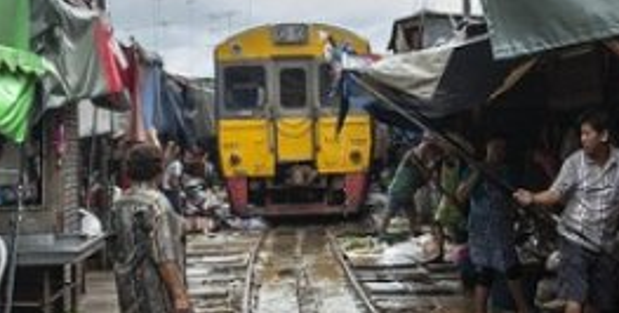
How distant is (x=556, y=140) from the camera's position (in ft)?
39.0

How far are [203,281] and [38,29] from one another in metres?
5.59

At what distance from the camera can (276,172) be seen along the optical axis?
22.2m

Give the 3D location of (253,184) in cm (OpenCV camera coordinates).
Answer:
(-103, 52, 2241)

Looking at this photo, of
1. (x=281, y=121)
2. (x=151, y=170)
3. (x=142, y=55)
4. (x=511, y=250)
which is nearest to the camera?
(x=151, y=170)

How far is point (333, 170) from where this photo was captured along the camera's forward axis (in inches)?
864

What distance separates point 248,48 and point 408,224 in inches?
186

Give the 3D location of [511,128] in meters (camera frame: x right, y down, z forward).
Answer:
(2.06, -0.29, 12.25)

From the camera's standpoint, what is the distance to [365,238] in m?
19.3

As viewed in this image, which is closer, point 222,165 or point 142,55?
point 142,55

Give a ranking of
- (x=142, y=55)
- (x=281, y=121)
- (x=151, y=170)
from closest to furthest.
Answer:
(x=151, y=170) → (x=142, y=55) → (x=281, y=121)

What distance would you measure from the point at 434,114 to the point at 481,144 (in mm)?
2937

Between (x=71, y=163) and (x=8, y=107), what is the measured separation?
496 cm

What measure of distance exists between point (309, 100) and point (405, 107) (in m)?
12.1

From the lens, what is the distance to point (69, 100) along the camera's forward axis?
411 inches

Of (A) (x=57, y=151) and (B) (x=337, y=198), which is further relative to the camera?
(B) (x=337, y=198)

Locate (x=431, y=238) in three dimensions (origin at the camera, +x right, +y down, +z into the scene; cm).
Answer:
(172, 116, 1703)

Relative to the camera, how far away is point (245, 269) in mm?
15746

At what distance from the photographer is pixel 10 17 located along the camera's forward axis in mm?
8756

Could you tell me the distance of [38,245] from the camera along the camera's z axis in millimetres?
10536

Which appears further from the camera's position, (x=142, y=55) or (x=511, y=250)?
(x=142, y=55)

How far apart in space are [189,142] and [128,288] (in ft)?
69.5

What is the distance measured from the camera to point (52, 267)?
10.5m
